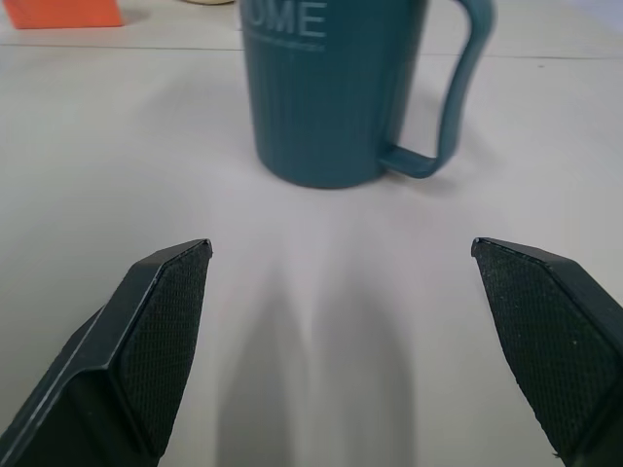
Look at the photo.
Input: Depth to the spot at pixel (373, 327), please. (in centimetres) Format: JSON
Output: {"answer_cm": 13}
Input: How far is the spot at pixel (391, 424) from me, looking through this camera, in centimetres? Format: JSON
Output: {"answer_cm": 11}
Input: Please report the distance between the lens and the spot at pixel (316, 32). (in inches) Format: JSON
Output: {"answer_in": 5}
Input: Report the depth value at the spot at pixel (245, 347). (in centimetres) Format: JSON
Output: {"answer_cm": 13}
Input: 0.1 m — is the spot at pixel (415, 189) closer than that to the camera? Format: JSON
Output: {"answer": false}
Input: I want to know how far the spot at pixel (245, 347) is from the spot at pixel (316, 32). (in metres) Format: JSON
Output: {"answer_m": 0.11}
